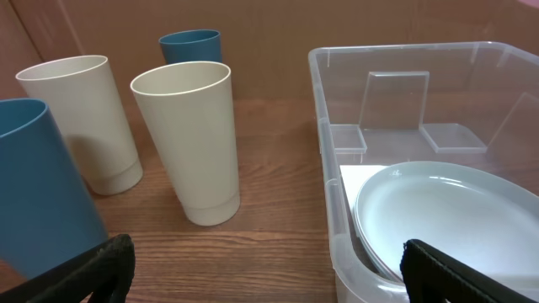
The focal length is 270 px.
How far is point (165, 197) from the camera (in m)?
0.361
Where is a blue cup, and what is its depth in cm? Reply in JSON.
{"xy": [51, 224], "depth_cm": 21.9}
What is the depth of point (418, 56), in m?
0.404
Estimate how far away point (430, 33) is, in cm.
52.4
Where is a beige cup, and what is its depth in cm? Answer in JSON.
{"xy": [188, 119], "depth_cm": 22.8}
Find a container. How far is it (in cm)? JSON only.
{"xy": [419, 102], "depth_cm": 43.5}
